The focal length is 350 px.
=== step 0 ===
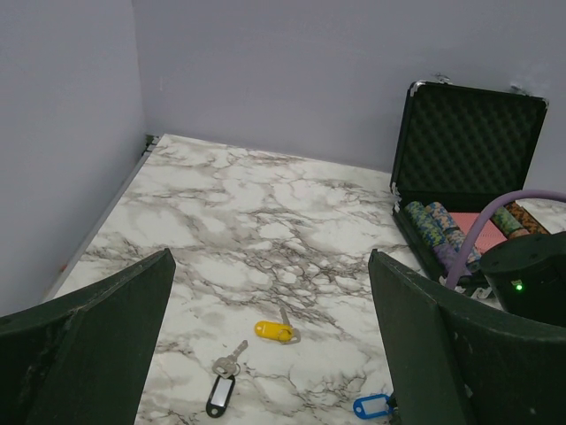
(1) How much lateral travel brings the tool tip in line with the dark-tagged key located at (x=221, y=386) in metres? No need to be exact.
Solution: Best guess: 0.06 meters left.
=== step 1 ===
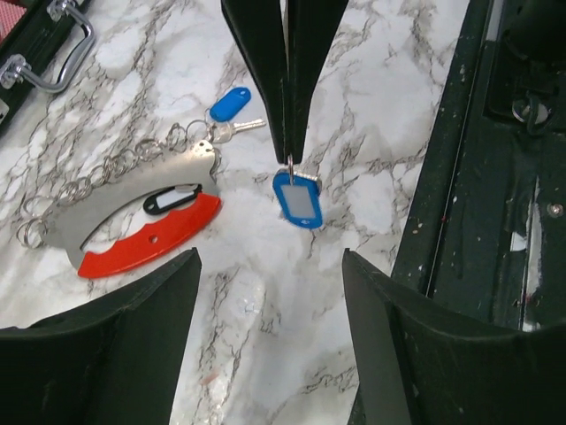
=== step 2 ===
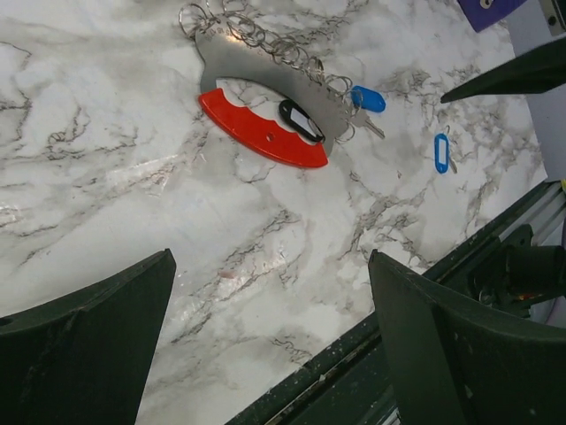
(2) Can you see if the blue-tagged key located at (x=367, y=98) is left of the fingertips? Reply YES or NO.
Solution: NO
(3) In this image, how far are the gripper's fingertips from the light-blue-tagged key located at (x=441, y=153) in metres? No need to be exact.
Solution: 0.34 meters away.
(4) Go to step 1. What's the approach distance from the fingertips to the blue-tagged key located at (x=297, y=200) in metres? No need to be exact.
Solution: 0.04 meters or so.
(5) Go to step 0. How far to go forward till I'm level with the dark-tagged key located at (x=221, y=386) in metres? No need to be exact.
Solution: Something like 0.02 meters.
